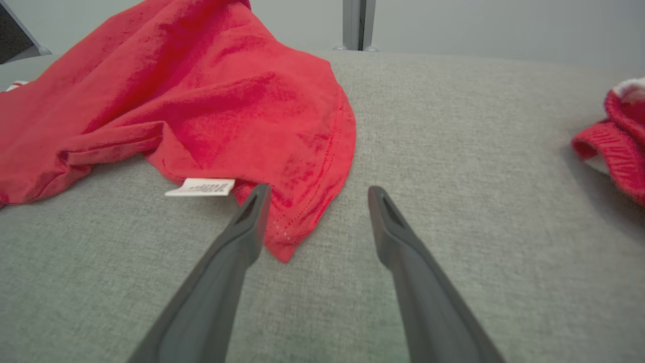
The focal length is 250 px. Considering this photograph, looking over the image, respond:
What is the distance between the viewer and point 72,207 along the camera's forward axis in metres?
0.144

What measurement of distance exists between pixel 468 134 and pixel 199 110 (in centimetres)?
18.2

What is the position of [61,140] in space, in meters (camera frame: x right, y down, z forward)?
(-0.170, -0.026, 0.155)

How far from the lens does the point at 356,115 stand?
0.185 meters

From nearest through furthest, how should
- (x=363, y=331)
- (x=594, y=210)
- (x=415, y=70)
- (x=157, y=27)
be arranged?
(x=363, y=331), (x=594, y=210), (x=157, y=27), (x=415, y=70)

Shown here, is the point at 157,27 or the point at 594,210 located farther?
the point at 157,27

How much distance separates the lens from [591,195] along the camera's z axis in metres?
0.131

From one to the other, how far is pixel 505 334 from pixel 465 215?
5.4cm

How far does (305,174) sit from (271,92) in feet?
0.217

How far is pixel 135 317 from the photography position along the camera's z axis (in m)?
0.106

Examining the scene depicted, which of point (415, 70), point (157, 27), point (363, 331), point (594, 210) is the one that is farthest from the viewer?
point (415, 70)

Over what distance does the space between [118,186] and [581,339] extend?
24.7 cm

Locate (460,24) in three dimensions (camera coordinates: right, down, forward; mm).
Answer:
(272, -303, 468)

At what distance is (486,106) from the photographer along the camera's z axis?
0.189 meters

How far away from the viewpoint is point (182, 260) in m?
0.119

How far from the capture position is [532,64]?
0.249 m

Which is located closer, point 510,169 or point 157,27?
point 510,169

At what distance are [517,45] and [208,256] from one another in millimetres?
644

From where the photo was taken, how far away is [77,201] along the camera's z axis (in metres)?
0.147

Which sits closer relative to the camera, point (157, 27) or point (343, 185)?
point (343, 185)

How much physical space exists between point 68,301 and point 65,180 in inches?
3.10

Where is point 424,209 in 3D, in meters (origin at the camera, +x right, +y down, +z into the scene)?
(0.055, 0.016, 0.130)

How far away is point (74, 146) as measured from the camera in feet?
0.453
